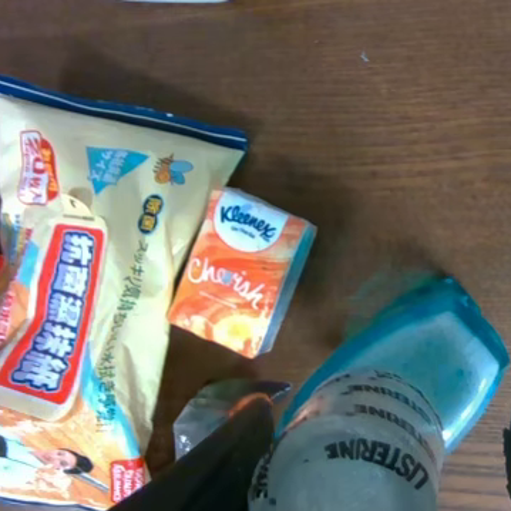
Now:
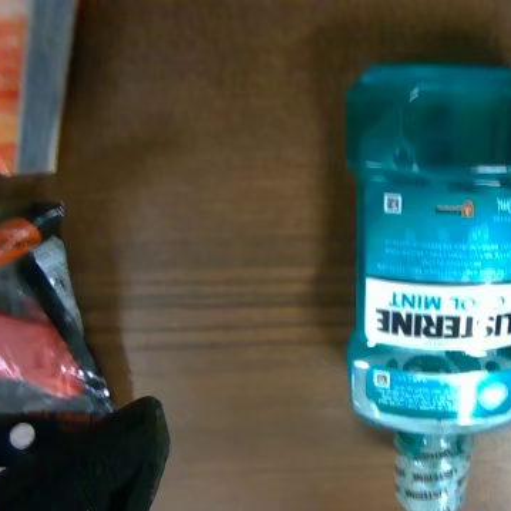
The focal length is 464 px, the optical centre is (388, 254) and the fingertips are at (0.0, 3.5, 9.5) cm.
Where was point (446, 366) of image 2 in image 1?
out of view
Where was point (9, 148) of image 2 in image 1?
[257, 340]
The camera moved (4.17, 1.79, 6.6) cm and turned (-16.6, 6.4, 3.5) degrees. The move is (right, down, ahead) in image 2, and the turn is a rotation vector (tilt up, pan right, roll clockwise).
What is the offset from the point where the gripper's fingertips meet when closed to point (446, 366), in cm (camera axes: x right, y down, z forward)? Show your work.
In image 1: out of view, so can't triangulate
Depth ≈ 16.6 cm
Right of the camera = (x - centre x) × depth / focal length = (446 - 388) × 16.6 / 464 = 2.1 cm
Down from the camera = (y - centre y) × depth / focal length = (366 - 254) × 16.6 / 464 = 4.0 cm
Offset = (right, down, depth) - fingertips = (2.1, 4.0, 16.6) - (0.0, 3.5, 9.5) = (2.1, 0.5, 7.1) cm
Between the fingers? no
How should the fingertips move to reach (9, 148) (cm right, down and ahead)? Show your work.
In image 1: (257, 340)
Lens distortion: small
With the camera's turn undone = (257, 340) rotated by (16.6, -6.4, -3.5) degrees = (203, 215)
Parallax in x = 203 - 9 = 194 px
Pixels from centre = 203 - 388 = -185 px
Depth = (focal length × move right - pixels from centre × move ahead) / parallax = (464 × 4.17 - (-185) × 6.6) / 194 = (1934.88 - (-1221)) / 194 = 3155.88 / 194 = 16.3 cm
Right of the camera ≈ -13.6 cm
Down from the camera ≈ -3.8 cm
Offset = (right, down, depth) - fingertips = (-13.6, -3.8, 16.3) - (0.0, 3.5, 9.5) = (-13.6, -7.3, 6.8) cm
Between the fingers? no
